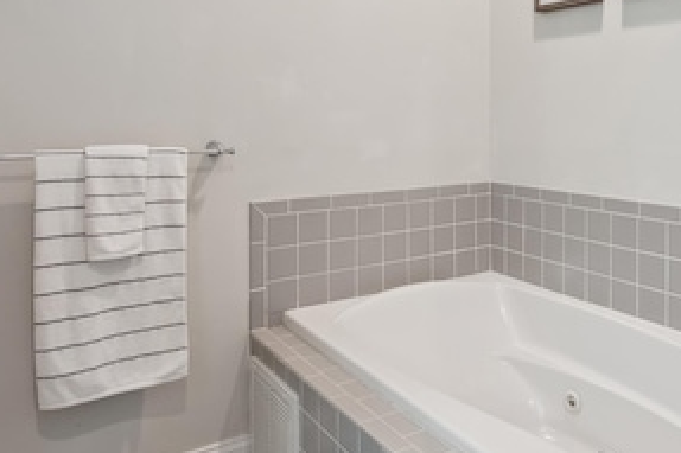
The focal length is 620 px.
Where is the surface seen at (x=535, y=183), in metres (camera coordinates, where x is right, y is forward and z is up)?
(0.78, 2.38, 0.17)

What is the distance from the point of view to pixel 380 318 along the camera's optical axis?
2293 mm

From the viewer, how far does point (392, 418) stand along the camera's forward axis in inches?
61.0

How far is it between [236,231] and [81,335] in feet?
1.69

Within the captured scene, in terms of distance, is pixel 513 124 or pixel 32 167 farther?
pixel 513 124

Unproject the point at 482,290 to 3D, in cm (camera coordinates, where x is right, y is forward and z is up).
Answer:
(58, 247, -25)

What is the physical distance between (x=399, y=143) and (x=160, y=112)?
87 cm

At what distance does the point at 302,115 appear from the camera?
222cm

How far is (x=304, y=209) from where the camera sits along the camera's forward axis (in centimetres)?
228

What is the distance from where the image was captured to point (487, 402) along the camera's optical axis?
224 cm

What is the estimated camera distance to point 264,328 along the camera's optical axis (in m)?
2.26

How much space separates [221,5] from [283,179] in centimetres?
61

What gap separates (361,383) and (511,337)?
34.5 inches

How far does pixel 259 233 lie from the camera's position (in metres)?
2.22

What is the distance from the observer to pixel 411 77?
2.38 metres

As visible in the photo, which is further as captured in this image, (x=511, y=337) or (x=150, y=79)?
(x=511, y=337)

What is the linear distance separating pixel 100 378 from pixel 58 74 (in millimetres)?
861

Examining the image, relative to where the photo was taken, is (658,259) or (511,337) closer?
(658,259)

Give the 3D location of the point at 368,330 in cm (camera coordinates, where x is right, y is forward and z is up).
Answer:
(12, 225, -35)

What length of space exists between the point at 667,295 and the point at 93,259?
171cm

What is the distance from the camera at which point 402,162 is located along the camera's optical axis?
2.43 m
